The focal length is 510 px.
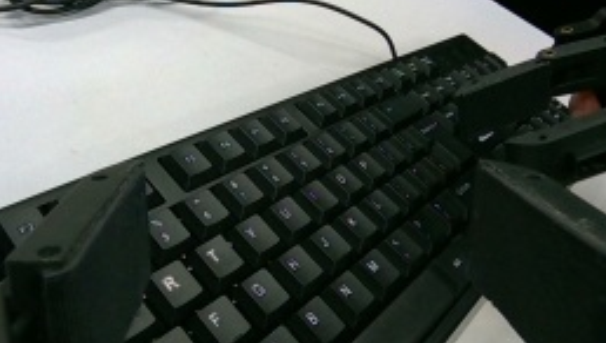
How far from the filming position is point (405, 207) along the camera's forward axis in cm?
23.3

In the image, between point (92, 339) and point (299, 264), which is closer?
point (92, 339)

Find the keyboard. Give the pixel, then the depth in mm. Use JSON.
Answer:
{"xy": [290, 217], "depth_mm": 201}

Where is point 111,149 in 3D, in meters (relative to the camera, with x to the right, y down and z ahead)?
(-0.085, -0.010, 0.221)

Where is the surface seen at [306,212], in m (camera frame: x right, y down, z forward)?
(0.001, 0.017, 0.211)

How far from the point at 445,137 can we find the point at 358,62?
0.098 meters

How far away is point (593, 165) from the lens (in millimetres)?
190

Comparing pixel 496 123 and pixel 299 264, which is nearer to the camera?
pixel 299 264

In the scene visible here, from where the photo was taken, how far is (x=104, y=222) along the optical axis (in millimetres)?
77

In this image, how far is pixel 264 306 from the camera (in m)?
0.169

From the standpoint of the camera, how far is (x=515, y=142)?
0.186 metres

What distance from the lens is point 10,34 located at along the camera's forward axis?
0.249 m

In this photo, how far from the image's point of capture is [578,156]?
0.188 m

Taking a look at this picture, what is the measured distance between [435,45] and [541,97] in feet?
0.509

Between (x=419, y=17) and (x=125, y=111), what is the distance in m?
0.301

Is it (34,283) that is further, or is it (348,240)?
(348,240)

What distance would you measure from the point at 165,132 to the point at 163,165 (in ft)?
0.154

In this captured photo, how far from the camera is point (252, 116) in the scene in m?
0.241
